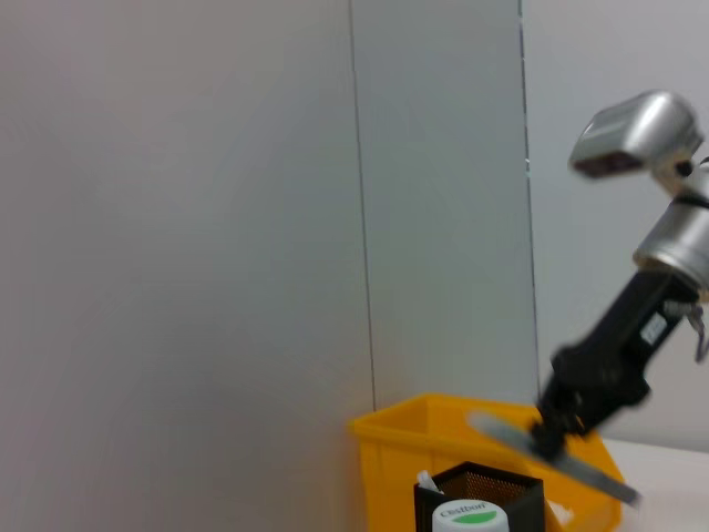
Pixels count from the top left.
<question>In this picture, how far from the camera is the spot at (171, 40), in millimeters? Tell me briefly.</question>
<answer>About 521 millimeters.</answer>
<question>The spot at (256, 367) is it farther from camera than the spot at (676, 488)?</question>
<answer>no</answer>
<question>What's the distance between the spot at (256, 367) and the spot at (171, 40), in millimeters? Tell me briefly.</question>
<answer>roughly 274 millimeters</answer>
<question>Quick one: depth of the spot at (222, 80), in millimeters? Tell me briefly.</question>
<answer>I'd say 559 millimeters.</answer>
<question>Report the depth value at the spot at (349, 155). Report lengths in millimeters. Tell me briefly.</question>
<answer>Close to 688 millimeters.</answer>
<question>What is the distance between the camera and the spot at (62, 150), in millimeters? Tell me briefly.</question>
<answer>Approximately 451 millimeters.</answer>
